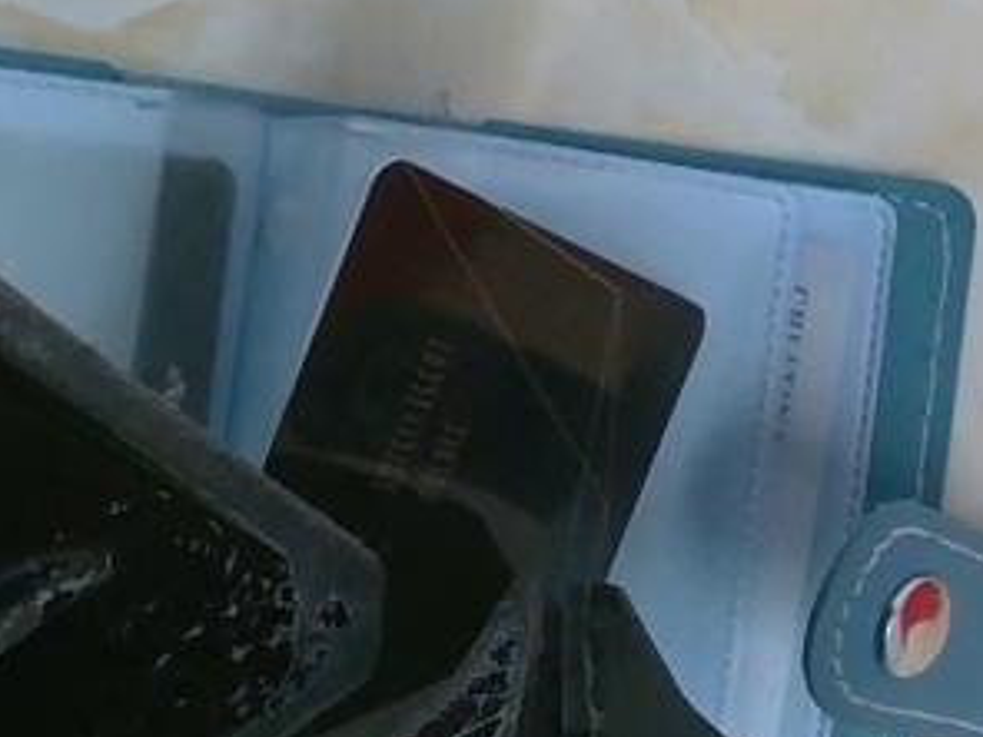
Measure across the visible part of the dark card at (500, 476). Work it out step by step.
Real size ≈ 3.9 cm
Edges: (294, 394), (621, 525)
Apparent size = √((621 − 294)² + (525 − 394)²) = 352 px
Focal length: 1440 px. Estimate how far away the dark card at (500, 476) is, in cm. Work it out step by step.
Depth = focal length × real size ÷ apparent size = 1440 × 3.9 ÷ 352 = 16.0 cm
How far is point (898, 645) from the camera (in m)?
0.157
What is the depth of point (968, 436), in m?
0.169
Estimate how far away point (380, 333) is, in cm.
15.8
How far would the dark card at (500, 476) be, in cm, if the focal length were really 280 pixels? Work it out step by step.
Depth = focal length × real size ÷ apparent size = 280 × 3.9 ÷ 352 = 3.1 cm
